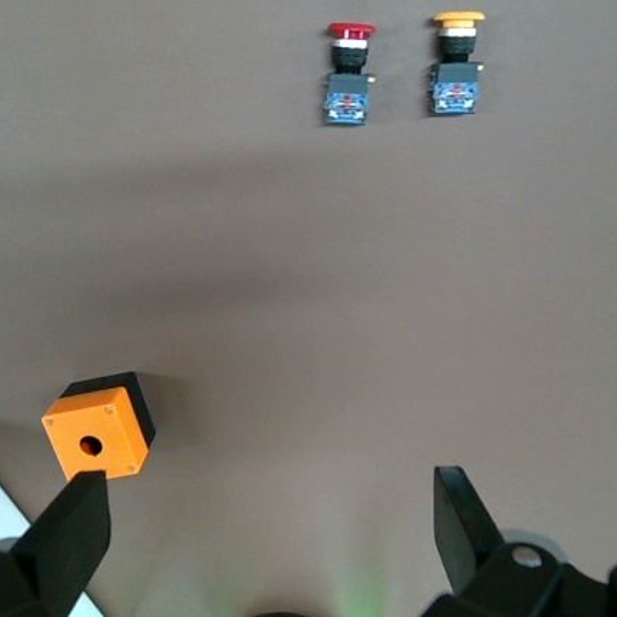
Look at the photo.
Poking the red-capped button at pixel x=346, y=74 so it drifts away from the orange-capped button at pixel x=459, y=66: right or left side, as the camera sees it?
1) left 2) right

2) right

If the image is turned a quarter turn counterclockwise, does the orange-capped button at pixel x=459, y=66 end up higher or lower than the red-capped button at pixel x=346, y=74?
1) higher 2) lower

1) higher

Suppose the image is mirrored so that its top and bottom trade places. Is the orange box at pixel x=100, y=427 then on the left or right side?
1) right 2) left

2) left

